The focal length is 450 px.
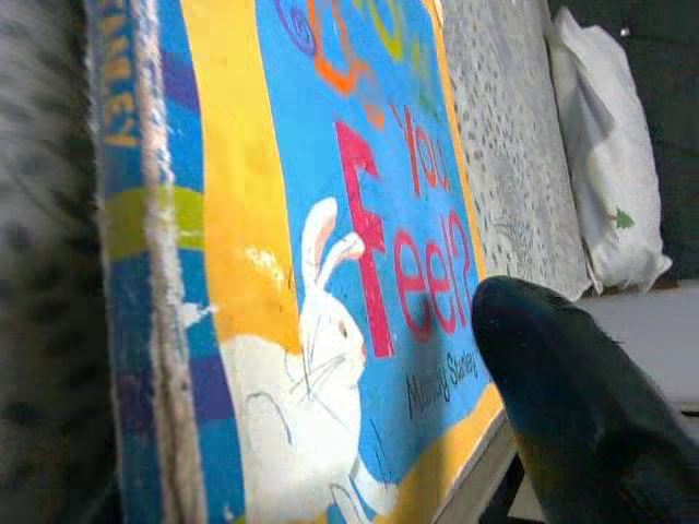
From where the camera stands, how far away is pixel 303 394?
0.07 m

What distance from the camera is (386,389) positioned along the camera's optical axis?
9.2cm

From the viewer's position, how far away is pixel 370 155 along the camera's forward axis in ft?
0.36

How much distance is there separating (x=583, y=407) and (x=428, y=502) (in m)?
0.05

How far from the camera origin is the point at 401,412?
9.5 cm

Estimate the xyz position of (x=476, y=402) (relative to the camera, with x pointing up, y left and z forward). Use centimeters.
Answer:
(-4.4, -3.8, 13.5)

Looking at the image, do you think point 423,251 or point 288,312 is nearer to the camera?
point 288,312

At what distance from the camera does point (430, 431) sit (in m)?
0.10

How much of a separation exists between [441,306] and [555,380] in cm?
5.8

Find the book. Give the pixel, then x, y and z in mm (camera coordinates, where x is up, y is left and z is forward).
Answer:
(327,274), at (-3, 5, 82)

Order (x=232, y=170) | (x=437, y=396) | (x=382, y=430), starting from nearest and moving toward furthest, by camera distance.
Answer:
(x=232, y=170) < (x=382, y=430) < (x=437, y=396)

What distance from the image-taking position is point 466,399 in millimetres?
129

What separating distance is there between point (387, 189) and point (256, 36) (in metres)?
0.05

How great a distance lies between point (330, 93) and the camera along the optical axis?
97mm

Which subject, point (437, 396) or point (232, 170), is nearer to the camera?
point (232, 170)

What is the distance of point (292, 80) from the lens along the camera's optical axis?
0.09m

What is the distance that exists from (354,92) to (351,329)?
0.06 m

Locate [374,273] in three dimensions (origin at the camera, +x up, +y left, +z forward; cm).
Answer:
(-0.3, -0.5, 9.8)
